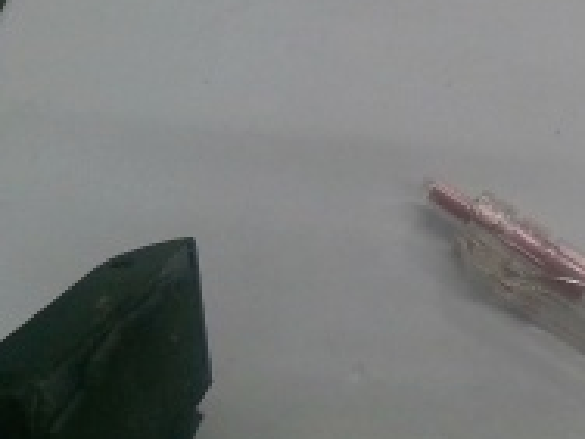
(1) From where this photo was taken, how far away is the point at (384, 281)?
[a] 8 inches [b] 5 inches
Solution: b
(2) Is the point at (474, 409) farther from the camera than the point at (421, 172), or is it the other way around?
[a] the point at (421, 172) [b] the point at (474, 409)
Solution: a
(3) Give an estimate of the distance between the point at (474, 409) and the point at (113, 225).
[a] 2 inches [b] 10 inches [c] 3 inches [d] 6 inches
Solution: c
